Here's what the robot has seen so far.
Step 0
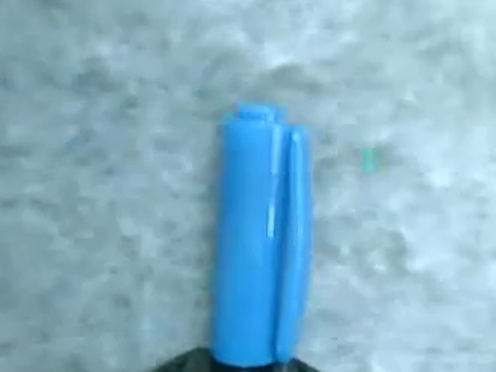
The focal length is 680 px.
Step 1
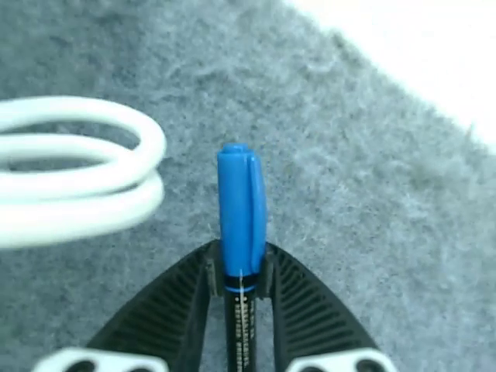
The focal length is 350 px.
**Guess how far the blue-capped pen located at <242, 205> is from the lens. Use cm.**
The camera is 11.2 cm from the blue-capped pen located at <242, 205>.

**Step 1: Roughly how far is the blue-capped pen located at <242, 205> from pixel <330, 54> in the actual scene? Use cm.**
approx 7.1 cm

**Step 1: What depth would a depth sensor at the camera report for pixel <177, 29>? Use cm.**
The depth is 13.4 cm.

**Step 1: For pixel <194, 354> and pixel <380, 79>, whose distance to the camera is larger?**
Pixel <380, 79> sits farther back.

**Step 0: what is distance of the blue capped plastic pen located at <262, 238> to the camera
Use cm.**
The blue capped plastic pen located at <262, 238> sits about 10.5 cm away.

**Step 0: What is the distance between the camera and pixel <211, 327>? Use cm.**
About 11.8 cm.

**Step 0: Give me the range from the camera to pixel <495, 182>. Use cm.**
The depth is 11.1 cm.

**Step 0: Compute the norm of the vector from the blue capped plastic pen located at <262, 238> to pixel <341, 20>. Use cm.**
Roughly 3.6 cm in a straight line.

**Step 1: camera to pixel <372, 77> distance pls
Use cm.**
Approximately 13.8 cm.

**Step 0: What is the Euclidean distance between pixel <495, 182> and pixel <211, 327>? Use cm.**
5.4 cm or so.

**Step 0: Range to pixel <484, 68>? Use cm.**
About 10.8 cm.

